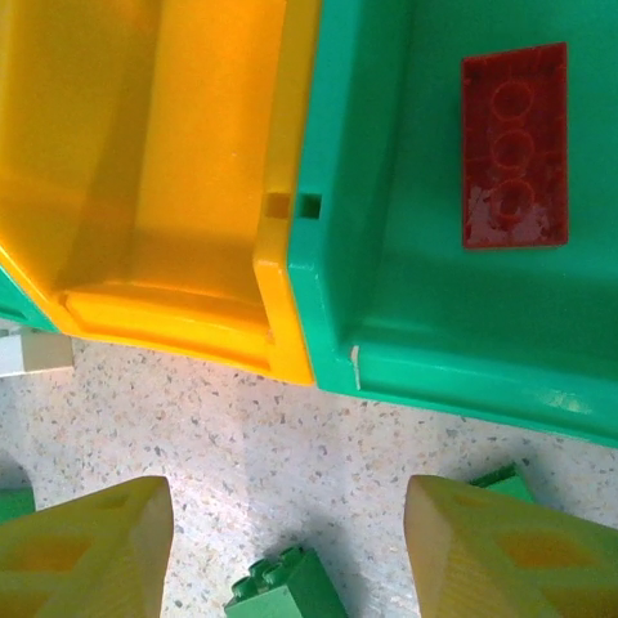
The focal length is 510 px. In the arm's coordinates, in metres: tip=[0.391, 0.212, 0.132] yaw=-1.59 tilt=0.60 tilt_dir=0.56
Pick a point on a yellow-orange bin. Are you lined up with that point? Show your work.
Yellow-orange bin: pixel (125, 169)
Spot straight below the gripper: (390, 408)
Error right in the image ≈ -0.114 m
Error up in the image ≈ 0.107 m
Image right, in the arm's axes = (cos(yaw), sin(yaw)) = (cos(-1.59), sin(-1.59)) = (-0.019, -1.000)
Image up, in the arm's axes = (-sin(yaw), cos(yaw)) = (1.000, -0.019)
Move = error right × image right + error up × image up = -0.114 × (-0.019, -1.000) + 0.107 × (1.000, -0.019) = (0.109, 0.112) m
Goal = tip + move = (0.391, 0.212) + (0.109, 0.112) = (0.500, 0.324) m
Length of the move = √(0.109² + 0.112²) = 0.156 m
Lined up (within 0.02 m)? 0.156 ≥ 0.02, so no
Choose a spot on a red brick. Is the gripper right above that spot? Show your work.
Red brick: pixel (513, 144)
Spot straight below the gripper: (390, 408)
Error right in the image ≈ 0.046 m
Error up in the image ≈ 0.091 m
Image right, in the arm's axes = (cos(yaw), sin(yaw)) = (cos(-1.59), sin(-1.59)) = (-0.019, -1.000)
Image up, in the arm's axes = (-sin(yaw), cos(yaw)) = (1.000, -0.019)
Move = error right × image right + error up × image up = 0.046 × (-0.019, -1.000) + 0.091 × (1.000, -0.019) = (0.090, -0.048) m
Goal = tip + move = (0.391, 0.212) + (0.090, -0.048) = (0.481, 0.164) m
Length of the move = √(0.090² + (-0.048)²) = 0.102 m
Lined up (within 0.02 m)? 0.102 ≥ 0.02, so no
